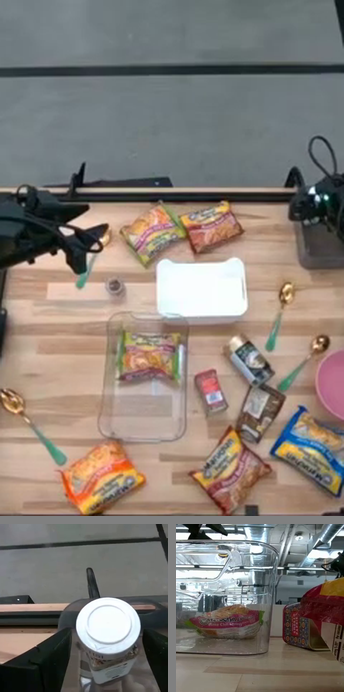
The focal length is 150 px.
what correction lines the end effector up with the white lid at (107, 623)? horizontal and vertical
I need it in inches. Reply in plain English.
=> Along its own axes, the gripper should go toward the white lid at (107, 623) by 0.0 inches to the left and 0.3 inches up.
